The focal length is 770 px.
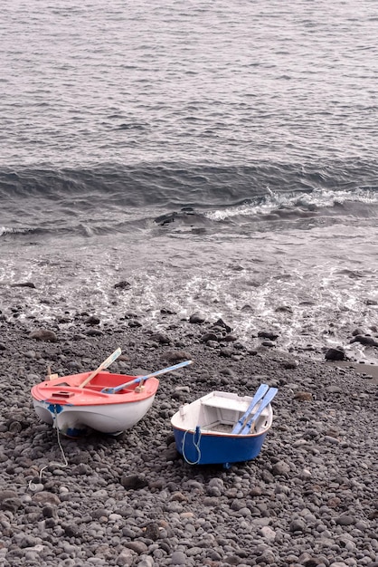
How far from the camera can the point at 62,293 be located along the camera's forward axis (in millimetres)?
20438

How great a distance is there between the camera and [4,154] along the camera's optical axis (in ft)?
109

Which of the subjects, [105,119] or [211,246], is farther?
[105,119]

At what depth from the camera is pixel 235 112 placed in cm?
4003

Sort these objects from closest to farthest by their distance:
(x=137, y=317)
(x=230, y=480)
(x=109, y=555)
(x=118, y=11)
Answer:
1. (x=109, y=555)
2. (x=230, y=480)
3. (x=137, y=317)
4. (x=118, y=11)

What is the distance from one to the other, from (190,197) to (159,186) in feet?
5.02

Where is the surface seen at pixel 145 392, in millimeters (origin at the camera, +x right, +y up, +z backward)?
(-744, -1848, -13070)

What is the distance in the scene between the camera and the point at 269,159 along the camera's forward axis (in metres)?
33.5

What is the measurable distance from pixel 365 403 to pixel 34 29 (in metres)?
51.9

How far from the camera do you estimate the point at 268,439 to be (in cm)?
1310

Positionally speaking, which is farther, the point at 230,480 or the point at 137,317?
the point at 137,317

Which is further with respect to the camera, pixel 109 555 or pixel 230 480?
pixel 230 480

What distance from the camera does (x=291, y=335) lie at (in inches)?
720

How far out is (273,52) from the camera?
53.3 m

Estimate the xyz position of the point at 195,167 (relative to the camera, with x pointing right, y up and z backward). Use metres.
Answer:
(0.29, 4.91, -32.56)

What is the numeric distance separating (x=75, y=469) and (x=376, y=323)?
9773mm

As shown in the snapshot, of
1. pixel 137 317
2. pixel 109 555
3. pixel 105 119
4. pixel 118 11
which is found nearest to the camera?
pixel 109 555

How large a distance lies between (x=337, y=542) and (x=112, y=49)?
158 ft

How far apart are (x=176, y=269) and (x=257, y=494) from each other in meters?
11.8

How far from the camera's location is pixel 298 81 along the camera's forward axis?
1848 inches

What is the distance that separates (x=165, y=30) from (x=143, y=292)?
4308 cm

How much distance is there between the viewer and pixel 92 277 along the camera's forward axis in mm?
21672

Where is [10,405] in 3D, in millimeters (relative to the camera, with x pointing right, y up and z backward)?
(-3177, -2164, -13711)
